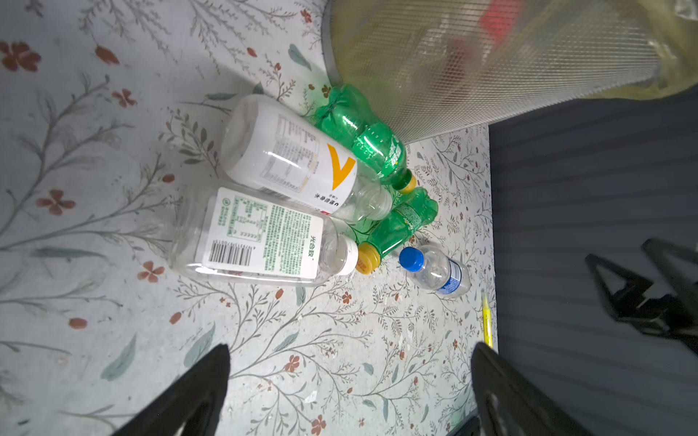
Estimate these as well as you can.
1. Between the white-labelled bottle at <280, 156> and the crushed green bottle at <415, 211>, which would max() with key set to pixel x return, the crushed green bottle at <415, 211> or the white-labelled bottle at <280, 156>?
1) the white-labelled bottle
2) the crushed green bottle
2
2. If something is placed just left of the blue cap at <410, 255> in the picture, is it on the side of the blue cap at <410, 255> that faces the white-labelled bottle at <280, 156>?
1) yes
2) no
1
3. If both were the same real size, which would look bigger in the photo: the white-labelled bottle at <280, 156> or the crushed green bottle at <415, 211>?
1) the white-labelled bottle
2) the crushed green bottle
1
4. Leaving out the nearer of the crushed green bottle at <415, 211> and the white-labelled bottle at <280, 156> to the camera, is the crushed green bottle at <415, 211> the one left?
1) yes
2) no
1
